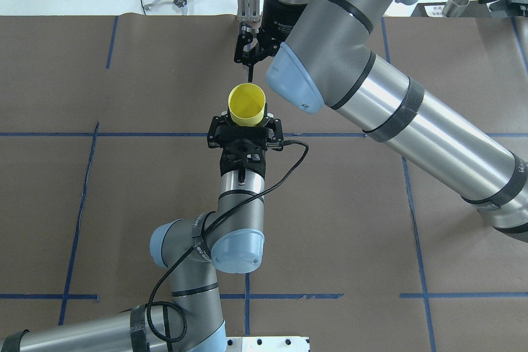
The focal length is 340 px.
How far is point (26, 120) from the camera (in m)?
0.902
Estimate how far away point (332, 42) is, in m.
0.347
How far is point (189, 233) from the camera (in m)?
0.532
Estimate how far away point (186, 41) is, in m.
1.007
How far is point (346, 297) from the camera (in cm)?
75.9
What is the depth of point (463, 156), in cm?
38.5
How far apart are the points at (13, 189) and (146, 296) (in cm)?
42.8
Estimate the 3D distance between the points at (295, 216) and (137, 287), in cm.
39.2
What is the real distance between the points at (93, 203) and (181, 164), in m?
0.229
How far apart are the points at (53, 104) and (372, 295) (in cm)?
94.9
